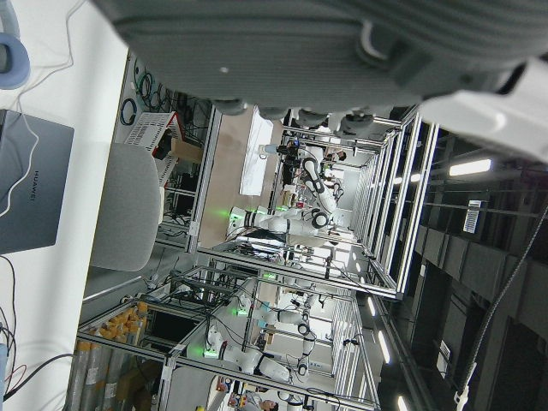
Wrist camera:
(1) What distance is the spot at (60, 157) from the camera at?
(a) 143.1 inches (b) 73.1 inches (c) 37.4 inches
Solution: (c) 37.4 inches
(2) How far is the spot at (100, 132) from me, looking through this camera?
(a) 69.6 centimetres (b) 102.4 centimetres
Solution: (b) 102.4 centimetres
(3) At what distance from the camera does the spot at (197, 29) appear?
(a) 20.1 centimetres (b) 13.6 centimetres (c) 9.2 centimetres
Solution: (c) 9.2 centimetres
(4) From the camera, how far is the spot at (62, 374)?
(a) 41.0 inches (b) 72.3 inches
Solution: (a) 41.0 inches
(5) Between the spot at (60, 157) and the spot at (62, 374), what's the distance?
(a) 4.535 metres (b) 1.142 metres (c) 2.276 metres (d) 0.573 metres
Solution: (d) 0.573 metres
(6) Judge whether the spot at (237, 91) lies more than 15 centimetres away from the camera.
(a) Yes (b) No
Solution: (b) No
